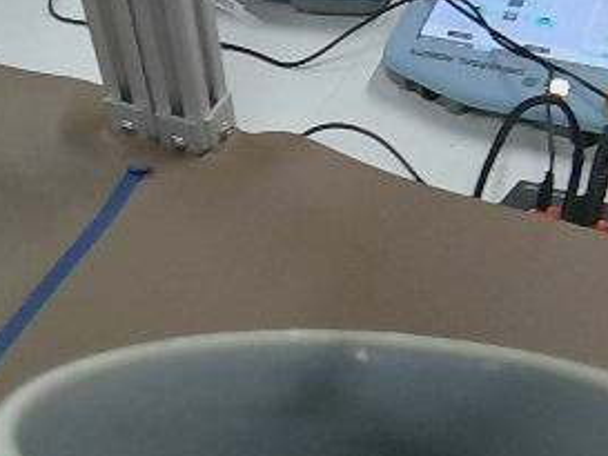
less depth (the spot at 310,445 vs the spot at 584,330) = The spot at 310,445
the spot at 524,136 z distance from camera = 70.0 centimetres
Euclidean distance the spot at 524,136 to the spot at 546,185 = 9.4 centimetres
